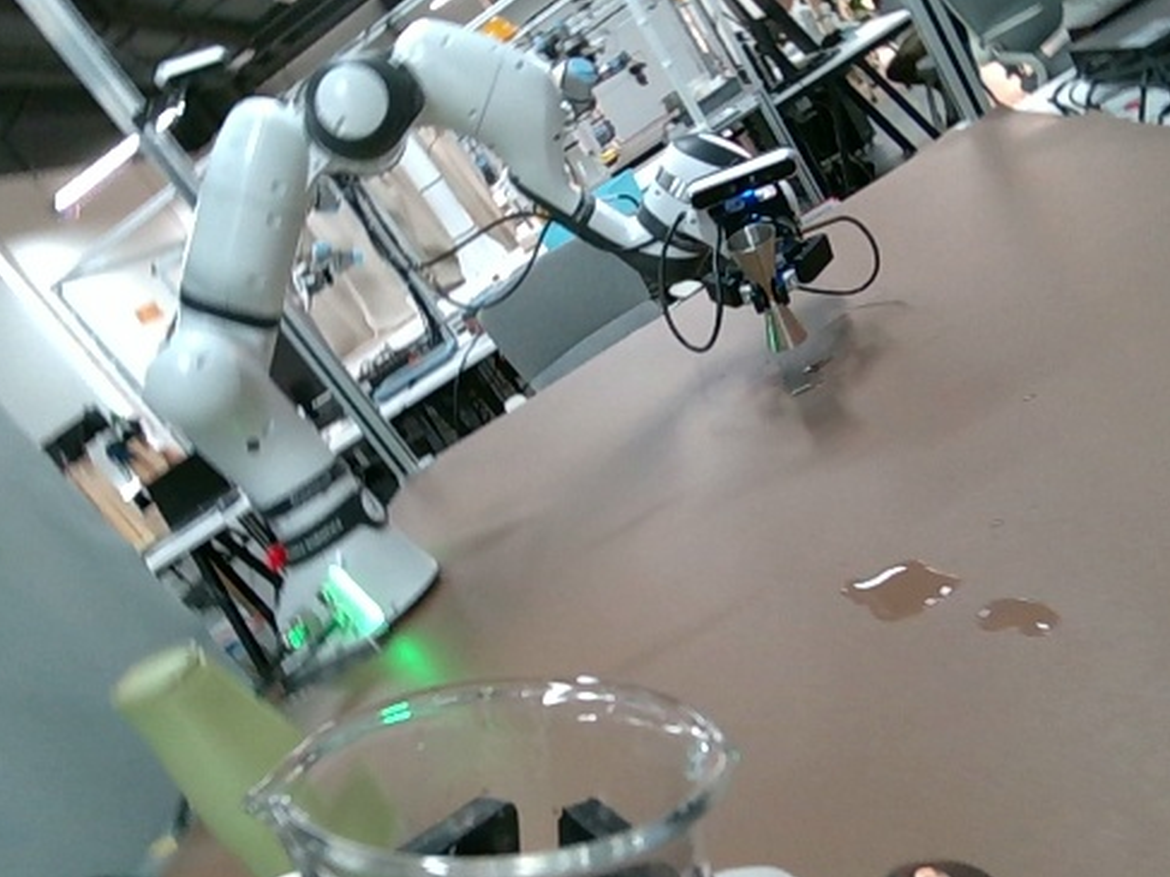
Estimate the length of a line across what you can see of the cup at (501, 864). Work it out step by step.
True size ≈ 4.7 cm
Opposite edges: (296, 864), (707, 864)
Size in pixels = 707 − 296 = 411 px
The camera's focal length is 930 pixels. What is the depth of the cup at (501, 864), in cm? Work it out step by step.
Distance = focal length × true size ÷ size in pixels = 930 × 4.7 ÷ 411 = 10.6 cm
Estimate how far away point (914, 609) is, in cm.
55.7
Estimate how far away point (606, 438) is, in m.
1.224
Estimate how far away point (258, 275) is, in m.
0.999
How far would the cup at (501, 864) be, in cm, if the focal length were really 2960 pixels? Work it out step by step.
Distance = focal length × true size ÷ size in pixels = 2960 × 4.7 ÷ 411 = 33.8 cm
